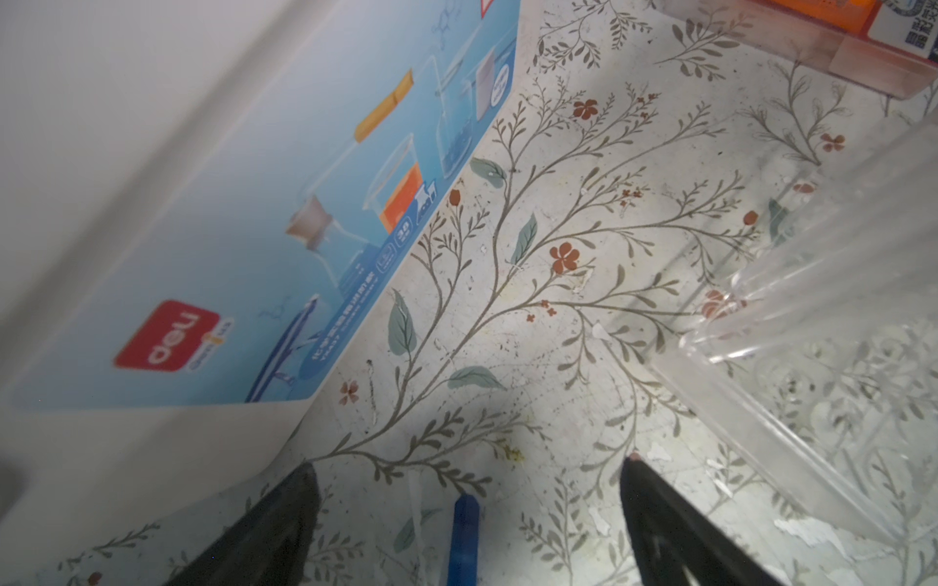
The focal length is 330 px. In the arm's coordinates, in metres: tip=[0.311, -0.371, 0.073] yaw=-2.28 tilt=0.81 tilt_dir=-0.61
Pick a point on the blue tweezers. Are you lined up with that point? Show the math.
Blue tweezers: pixel (465, 538)
Going straight down, the gripper lands at: (479, 460)
Gap right in the picture: about -0.006 m
Gap up in the picture: about -0.026 m
Picture right, in the arm's axes = (cos(yaw), sin(yaw)) = (cos(-2.28), sin(-2.28)) = (-0.651, -0.759)
Picture up, in the arm's axes = (-sin(yaw), cos(yaw)) = (0.759, -0.651)
Move = gap right * picture right + gap up * picture up = -0.006 * (-0.651, -0.759) + (-0.026) * (0.759, -0.651) = (-0.016, 0.021) m
Target = tip + move = (0.311, -0.371) + (-0.016, 0.021) = (0.295, -0.350) m
Distance to move = sqrt((-0.016)^2 + 0.021^2) = 0.026 m
Lined up (within 0.02 m)? 0.026 >= 0.02, so no
